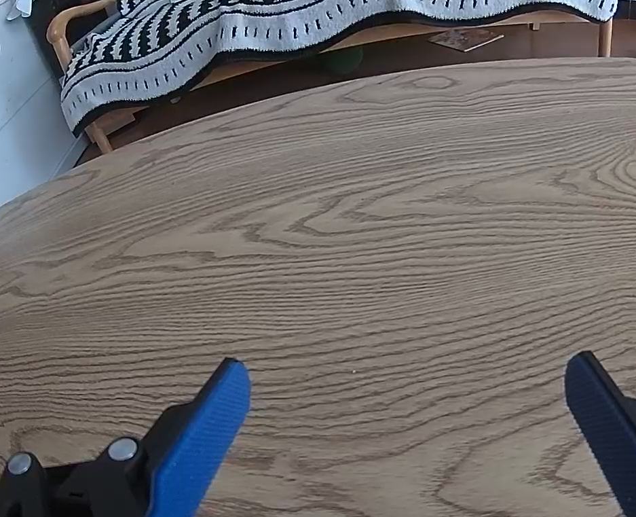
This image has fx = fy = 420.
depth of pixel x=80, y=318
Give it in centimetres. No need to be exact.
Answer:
Approximately 31 centimetres.
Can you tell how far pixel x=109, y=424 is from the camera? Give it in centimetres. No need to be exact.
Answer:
Approximately 23 centimetres.
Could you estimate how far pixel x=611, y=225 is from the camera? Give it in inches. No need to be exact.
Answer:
Approximately 8 inches.
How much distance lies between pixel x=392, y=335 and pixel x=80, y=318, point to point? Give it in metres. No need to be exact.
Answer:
Approximately 0.26 metres.
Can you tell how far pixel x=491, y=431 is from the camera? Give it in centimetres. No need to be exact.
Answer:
Approximately 17 centimetres.
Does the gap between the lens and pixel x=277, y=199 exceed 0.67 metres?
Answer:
No.
